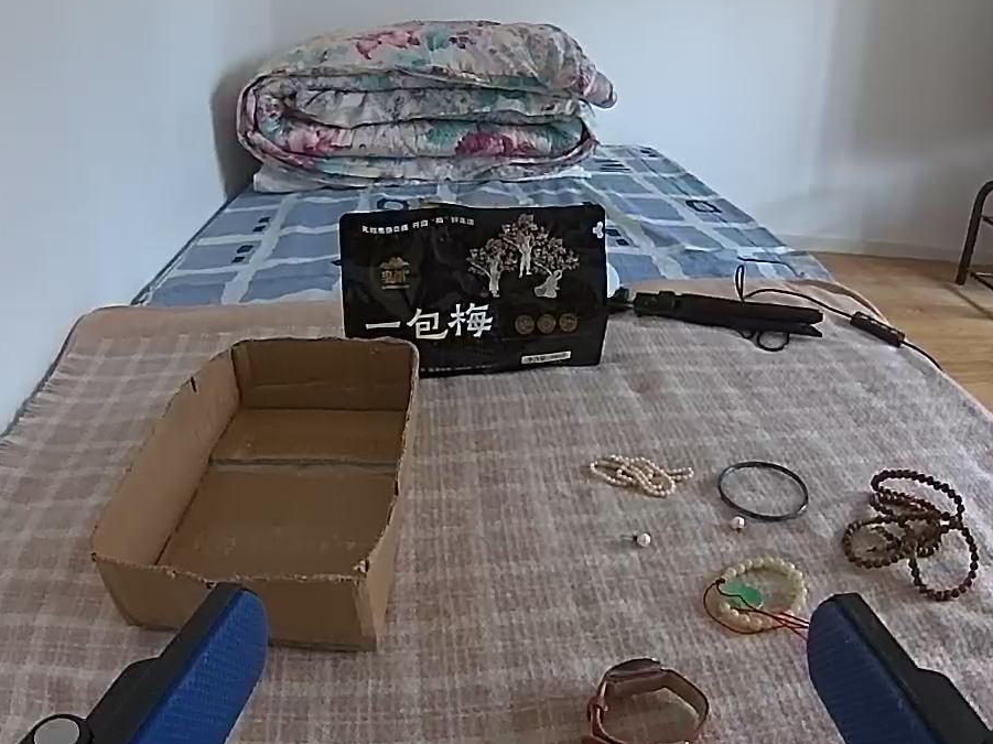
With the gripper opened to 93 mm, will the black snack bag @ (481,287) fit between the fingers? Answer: No.
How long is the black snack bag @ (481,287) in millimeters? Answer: Approx. 233 mm.
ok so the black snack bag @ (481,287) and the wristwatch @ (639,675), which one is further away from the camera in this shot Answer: The black snack bag.
